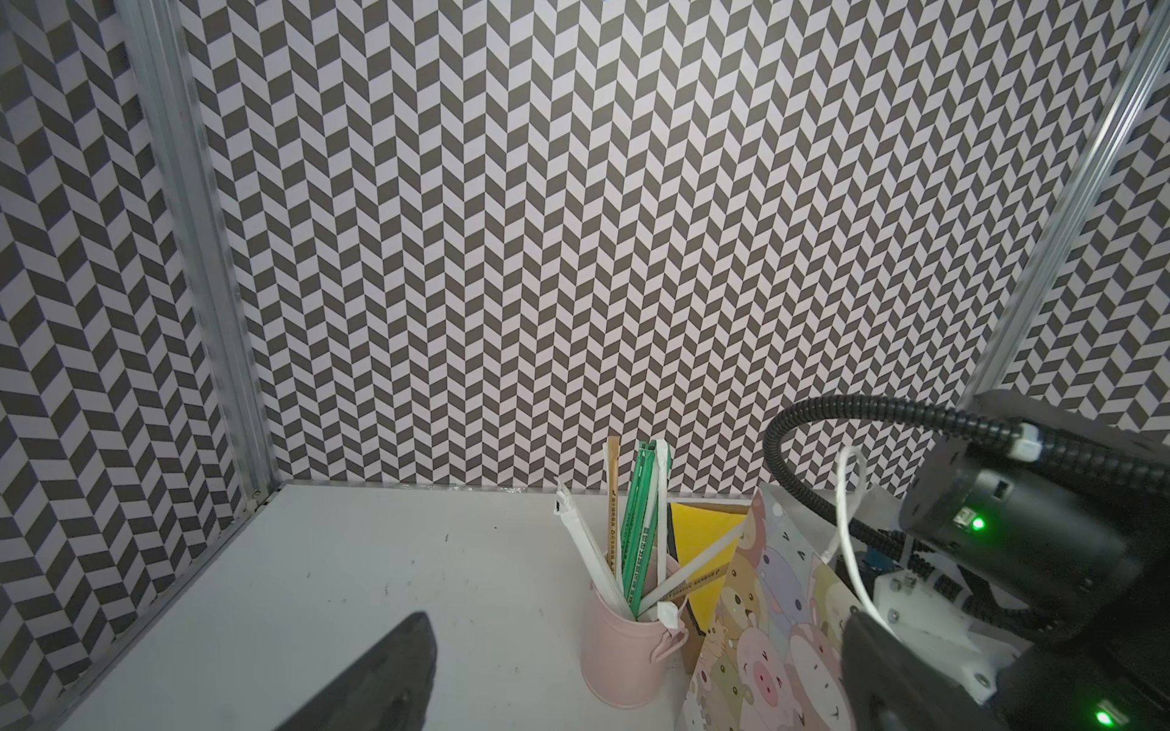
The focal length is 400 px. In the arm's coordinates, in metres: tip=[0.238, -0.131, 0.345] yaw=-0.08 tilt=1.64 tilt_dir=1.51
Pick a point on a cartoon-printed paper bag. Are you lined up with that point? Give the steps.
Cartoon-printed paper bag: pixel (790, 617)
Going straight down, the gripper lands: below the image
Gap right in the image ≈ 0.110 m
Gap up in the image ≈ 0.101 m
Image right, in the arm's axes = (cos(yaw), sin(yaw)) = (cos(-0.08), sin(-0.08)) = (0.997, -0.080)
Image up, in the arm's axes = (-sin(yaw), cos(yaw)) = (0.080, 0.997)
Move = gap right * image right + gap up * image up = 0.110 * (0.997, -0.080) + 0.101 * (0.080, 0.997) = (0.118, 0.092) m
Target = tip + move = (0.238, -0.131) + (0.118, 0.092) = (0.356, -0.039) m
Distance to move = sqrt(0.118^2 + 0.092^2) = 0.150 m
Lined up (within 0.02 m)? 0.150 >= 0.02, so no
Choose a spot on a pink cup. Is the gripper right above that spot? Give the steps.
Pink cup: pixel (627, 648)
Going straight down, the gripper lands: below the image
Gap right in the image ≈ 0.045 m
Gap up in the image ≈ 0.198 m
Image right, in the arm's axes = (cos(yaw), sin(yaw)) = (cos(-0.08), sin(-0.08)) = (0.997, -0.080)
Image up, in the arm's axes = (-sin(yaw), cos(yaw)) = (0.080, 0.997)
Move = gap right * image right + gap up * image up = 0.045 * (0.997, -0.080) + 0.198 * (0.080, 0.997) = (0.061, 0.194) m
Target = tip + move = (0.238, -0.131) + (0.061, 0.194) = (0.299, 0.063) m
Distance to move = sqrt(0.061^2 + 0.194^2) = 0.203 m
Lined up (within 0.02 m)? 0.203 >= 0.02, so no
